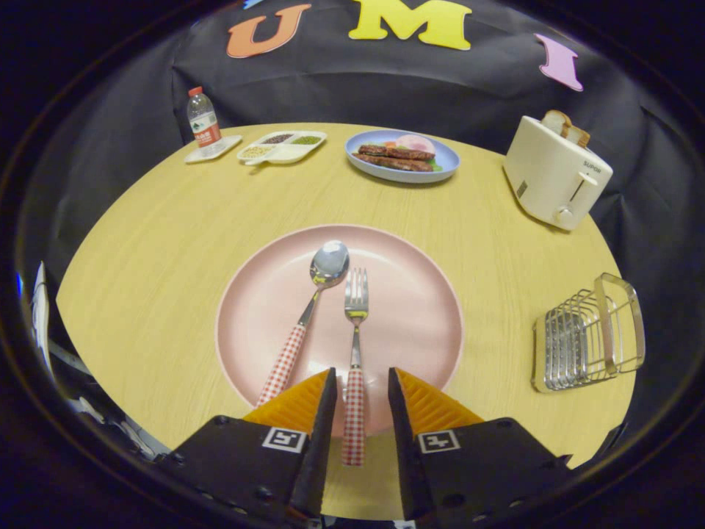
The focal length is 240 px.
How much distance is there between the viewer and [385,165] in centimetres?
33.0

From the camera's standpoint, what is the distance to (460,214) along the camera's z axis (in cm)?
30.1

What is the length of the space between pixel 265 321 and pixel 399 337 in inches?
4.57

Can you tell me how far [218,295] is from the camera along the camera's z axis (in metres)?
0.210

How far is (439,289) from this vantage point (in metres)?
0.199

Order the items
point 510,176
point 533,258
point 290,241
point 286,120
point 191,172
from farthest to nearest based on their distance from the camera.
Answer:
point 286,120
point 191,172
point 510,176
point 533,258
point 290,241

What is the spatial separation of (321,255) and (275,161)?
10.31 inches

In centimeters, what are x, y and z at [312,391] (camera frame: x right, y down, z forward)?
(-2.4, 8.0, 11.1)

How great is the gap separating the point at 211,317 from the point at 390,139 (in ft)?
1.520

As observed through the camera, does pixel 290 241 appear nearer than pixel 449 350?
No

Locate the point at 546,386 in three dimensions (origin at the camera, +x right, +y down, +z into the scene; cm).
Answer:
(17.0, 12.7, 12.7)

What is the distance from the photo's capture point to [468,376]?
16.2 cm

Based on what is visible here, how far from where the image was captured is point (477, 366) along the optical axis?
0.552 feet

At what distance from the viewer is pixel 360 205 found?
0.303 metres

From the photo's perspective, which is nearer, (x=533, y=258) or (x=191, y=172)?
(x=533, y=258)

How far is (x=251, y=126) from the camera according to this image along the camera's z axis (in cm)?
57.0

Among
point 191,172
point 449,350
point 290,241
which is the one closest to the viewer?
point 449,350

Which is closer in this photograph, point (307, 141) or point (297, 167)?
point (297, 167)

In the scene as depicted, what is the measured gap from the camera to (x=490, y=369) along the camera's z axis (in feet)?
0.539

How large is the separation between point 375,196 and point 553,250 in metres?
0.292

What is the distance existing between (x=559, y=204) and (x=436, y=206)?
0.672 feet

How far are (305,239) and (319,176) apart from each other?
0.584 feet

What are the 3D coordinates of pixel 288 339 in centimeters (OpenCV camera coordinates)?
(-5.1, 6.6, 17.3)
